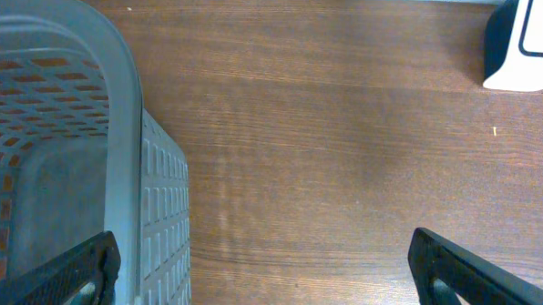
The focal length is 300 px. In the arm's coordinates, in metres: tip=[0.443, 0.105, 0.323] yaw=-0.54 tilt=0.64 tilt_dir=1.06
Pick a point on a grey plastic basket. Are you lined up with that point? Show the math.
Grey plastic basket: pixel (81, 167)
Where the gripper would land if lowered vertically: (270, 209)
Offset right in the image ≈ -0.277 m
Offset up in the image ≈ 0.056 m
Image right, in the arm's axes = (cos(yaw), sin(yaw)) = (cos(-0.54), sin(-0.54)) = (0.858, -0.514)
Image up, in the arm's axes = (-sin(yaw), cos(yaw)) = (0.514, 0.858)
Move = offset right × image right + offset up × image up = -0.277 × (0.858, -0.514) + 0.056 × (0.514, 0.858) = (-0.209, 0.190) m
Goal = tip + move = (0.443, 0.105) + (-0.209, 0.190) = (0.234, 0.295) m
Distance to move = √((-0.209)² + 0.190²) = 0.282 m
Lined up (within 0.02 m)? 0.282 ≥ 0.02, so no
